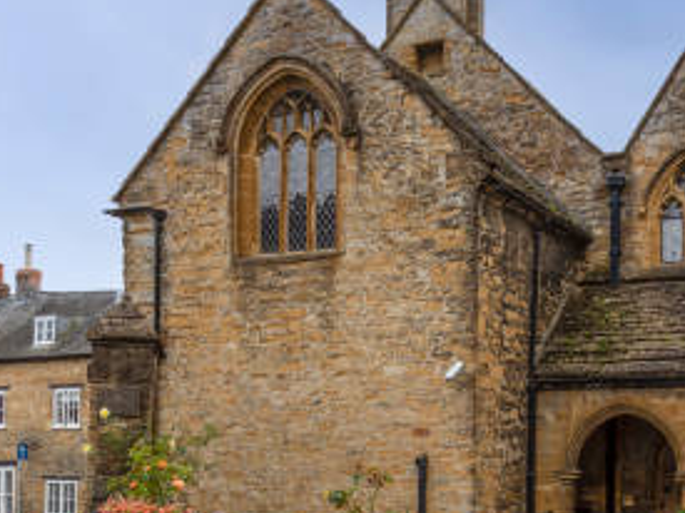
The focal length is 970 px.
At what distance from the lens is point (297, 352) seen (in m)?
14.7

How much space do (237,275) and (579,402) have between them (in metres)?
5.72

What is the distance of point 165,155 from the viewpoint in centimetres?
1665

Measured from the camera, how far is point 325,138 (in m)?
15.4

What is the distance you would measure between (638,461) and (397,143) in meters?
6.66

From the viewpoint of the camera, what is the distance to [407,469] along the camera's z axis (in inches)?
531

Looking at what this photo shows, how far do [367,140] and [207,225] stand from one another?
3152mm

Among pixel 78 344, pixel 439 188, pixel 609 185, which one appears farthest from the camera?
pixel 78 344

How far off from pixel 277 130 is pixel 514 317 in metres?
4.89

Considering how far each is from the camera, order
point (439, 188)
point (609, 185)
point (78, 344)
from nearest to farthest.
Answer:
1. point (439, 188)
2. point (609, 185)
3. point (78, 344)

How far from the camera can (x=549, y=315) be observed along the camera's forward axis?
15745mm

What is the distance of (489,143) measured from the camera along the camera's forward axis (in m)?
17.4

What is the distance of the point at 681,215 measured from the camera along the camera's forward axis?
16991 millimetres

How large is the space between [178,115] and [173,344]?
12.6 feet

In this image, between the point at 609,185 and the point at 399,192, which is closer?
the point at 399,192

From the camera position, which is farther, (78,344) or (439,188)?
(78,344)

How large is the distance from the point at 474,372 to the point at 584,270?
4.78 meters

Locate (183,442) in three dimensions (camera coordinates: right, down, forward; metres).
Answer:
(-2.46, 2.89, 15.14)

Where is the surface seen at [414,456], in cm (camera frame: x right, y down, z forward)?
(102, 281, 1342)

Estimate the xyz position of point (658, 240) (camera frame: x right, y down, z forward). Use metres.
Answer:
(5.67, -0.30, 17.01)

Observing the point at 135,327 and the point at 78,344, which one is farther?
the point at 78,344

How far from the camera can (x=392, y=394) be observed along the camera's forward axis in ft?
45.2

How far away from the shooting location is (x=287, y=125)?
15802mm
